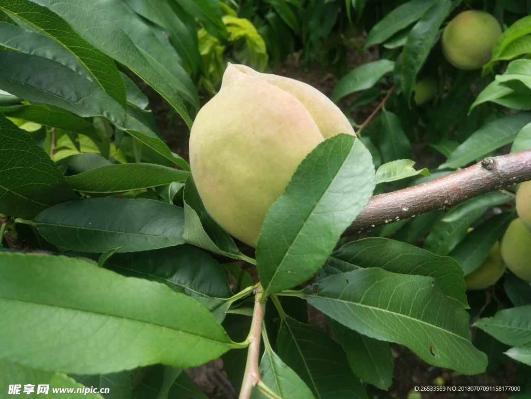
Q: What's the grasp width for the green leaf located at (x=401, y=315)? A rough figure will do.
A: 0.03 meters
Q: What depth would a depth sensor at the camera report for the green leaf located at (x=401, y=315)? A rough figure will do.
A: 0.23 meters
